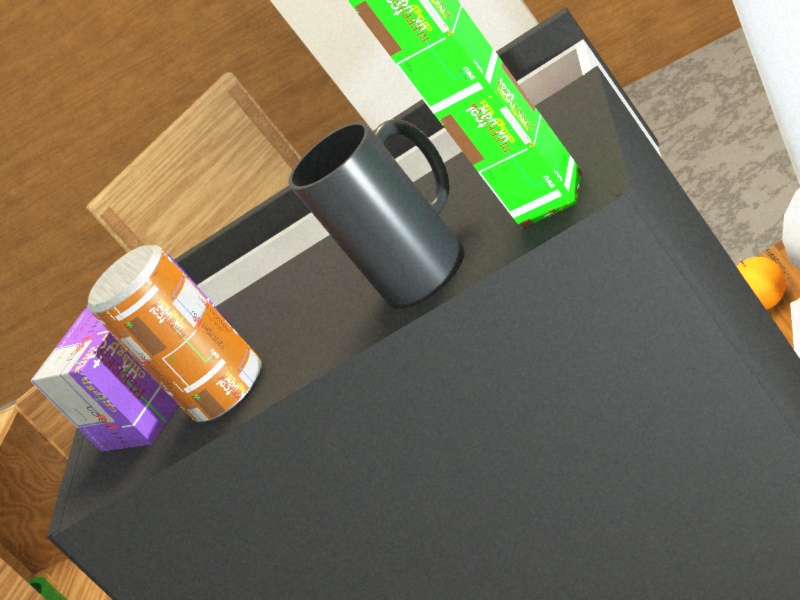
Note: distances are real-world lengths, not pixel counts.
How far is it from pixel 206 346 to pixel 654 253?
317 mm

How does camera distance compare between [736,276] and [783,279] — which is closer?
[736,276]

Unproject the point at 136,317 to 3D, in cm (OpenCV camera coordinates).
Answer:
(-18.1, 1.2, 111.0)

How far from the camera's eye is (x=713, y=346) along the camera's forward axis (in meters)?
1.101

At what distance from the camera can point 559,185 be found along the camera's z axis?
1.062m

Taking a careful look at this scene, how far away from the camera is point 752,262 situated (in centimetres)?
175.6

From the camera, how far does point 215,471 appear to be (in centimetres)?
115.4

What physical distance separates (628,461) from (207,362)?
1.005 ft

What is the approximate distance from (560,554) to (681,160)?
2.700 metres

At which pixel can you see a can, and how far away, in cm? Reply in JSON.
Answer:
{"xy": [175, 333], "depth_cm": 112.1}

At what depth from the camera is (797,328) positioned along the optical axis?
1.673 metres

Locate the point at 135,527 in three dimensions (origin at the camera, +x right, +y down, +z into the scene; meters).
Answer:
(-0.193, 0.166, 1.180)

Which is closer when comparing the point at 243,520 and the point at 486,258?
the point at 486,258

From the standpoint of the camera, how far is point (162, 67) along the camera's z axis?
14.561ft

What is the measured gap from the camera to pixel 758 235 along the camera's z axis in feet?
11.040

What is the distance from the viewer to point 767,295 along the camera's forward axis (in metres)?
1.742

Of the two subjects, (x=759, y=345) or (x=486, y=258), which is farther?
(x=759, y=345)

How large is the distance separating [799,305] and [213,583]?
2.531 feet
